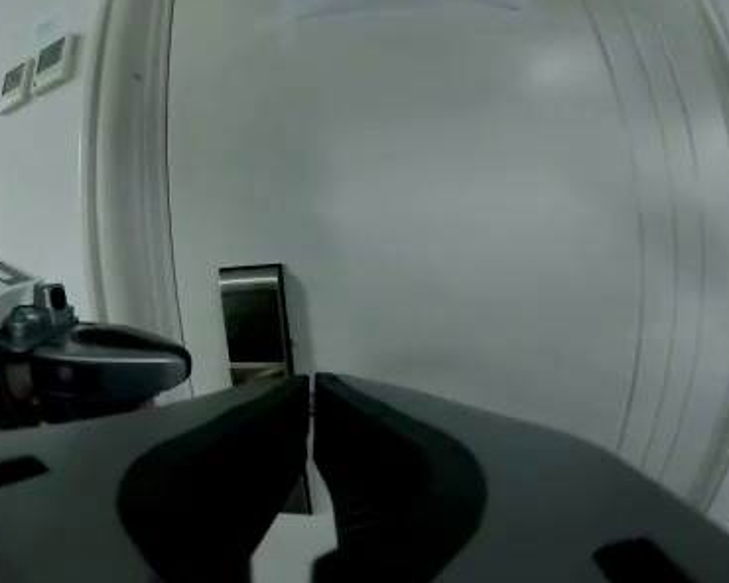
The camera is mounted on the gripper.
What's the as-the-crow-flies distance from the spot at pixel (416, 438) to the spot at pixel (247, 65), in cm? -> 36.7 cm
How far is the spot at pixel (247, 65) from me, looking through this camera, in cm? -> 25.5 cm
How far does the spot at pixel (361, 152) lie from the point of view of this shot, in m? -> 0.281 m
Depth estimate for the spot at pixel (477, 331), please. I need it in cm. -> 31.9 cm
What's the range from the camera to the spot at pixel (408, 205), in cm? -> 29.3 cm
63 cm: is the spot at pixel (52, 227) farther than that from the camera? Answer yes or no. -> No
